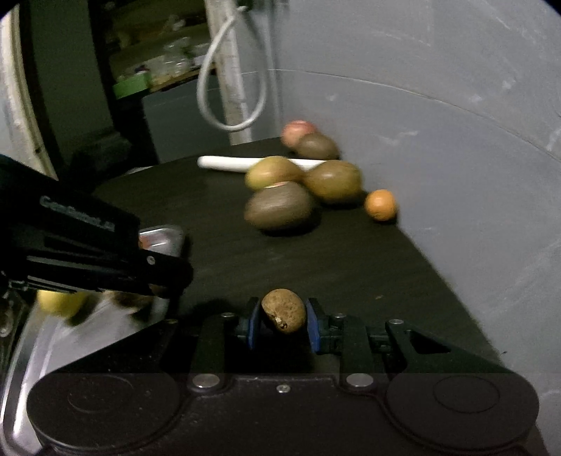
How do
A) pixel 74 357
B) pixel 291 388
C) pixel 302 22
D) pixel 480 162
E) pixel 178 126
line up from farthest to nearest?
pixel 178 126 > pixel 302 22 > pixel 74 357 > pixel 480 162 > pixel 291 388

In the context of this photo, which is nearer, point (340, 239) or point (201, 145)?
point (340, 239)

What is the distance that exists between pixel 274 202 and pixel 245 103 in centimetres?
57.8

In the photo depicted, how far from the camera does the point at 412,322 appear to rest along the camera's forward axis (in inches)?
7.02

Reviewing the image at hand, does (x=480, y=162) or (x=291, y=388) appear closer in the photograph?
(x=291, y=388)

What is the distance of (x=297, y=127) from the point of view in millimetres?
411

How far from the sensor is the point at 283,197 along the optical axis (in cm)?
25.2

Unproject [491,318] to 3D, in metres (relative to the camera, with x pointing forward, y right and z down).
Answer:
(0.151, 0.162, 0.059)

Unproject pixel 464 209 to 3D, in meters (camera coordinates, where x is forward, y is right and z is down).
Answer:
(0.167, 0.140, -0.025)

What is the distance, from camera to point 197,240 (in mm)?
284

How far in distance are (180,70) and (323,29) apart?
1.76 m

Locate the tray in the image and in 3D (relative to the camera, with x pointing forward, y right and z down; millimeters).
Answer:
(165,236), at (281, -136, -6)

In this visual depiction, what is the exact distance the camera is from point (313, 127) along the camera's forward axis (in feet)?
1.36

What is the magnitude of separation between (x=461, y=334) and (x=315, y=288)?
0.13m

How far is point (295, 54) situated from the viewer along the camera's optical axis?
16.55 inches

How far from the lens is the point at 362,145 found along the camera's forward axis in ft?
1.00

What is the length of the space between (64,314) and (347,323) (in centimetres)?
26.4

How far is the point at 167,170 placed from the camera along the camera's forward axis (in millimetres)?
462
